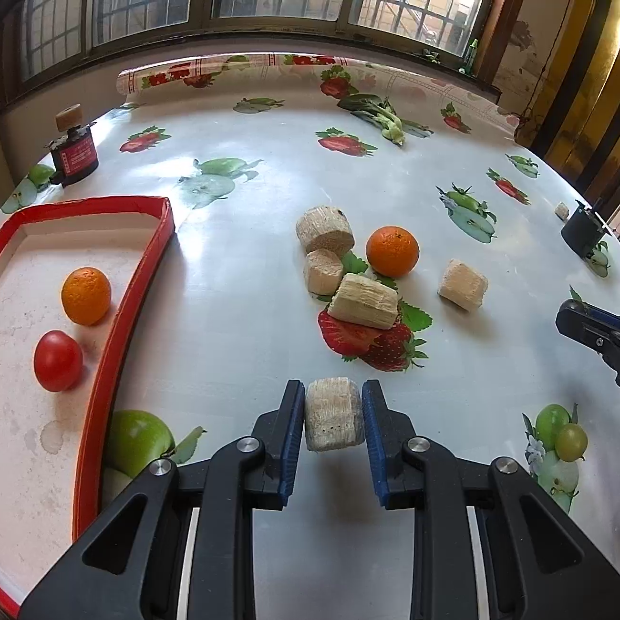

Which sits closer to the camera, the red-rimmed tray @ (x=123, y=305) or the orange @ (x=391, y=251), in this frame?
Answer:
It's the red-rimmed tray.
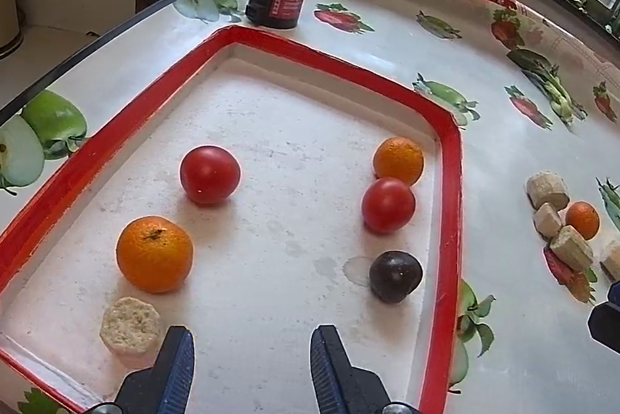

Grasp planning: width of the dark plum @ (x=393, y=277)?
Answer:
Just about 2.9 centimetres.
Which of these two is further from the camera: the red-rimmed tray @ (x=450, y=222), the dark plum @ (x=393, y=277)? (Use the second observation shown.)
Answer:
Looks like the red-rimmed tray.
